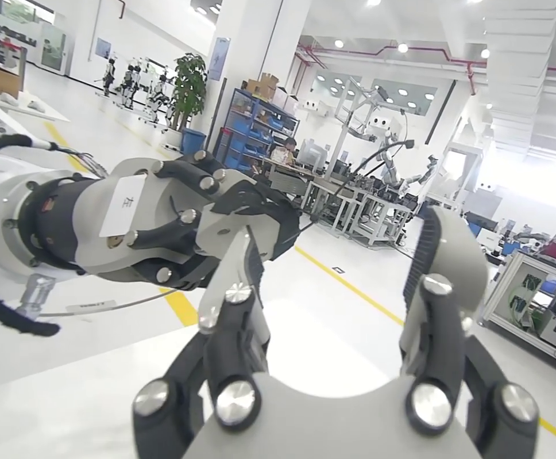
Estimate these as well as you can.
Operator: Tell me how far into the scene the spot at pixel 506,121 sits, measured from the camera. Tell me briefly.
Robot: The spot at pixel 506,121 sits 4.692 metres from the camera.
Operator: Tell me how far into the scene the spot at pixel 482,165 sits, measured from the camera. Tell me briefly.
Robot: The spot at pixel 482,165 sits 5.315 metres from the camera.
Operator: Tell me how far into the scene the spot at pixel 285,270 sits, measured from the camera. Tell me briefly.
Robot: The spot at pixel 285,270 sits 2.418 metres from the camera.
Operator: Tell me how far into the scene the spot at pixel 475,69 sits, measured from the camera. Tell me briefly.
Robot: The spot at pixel 475,69 sits 4.332 metres from the camera.
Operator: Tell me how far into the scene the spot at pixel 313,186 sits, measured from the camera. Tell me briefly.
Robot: The spot at pixel 313,186 sits 4.513 metres from the camera.
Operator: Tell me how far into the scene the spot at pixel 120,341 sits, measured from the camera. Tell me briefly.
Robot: The spot at pixel 120,341 sits 1.298 metres from the camera.
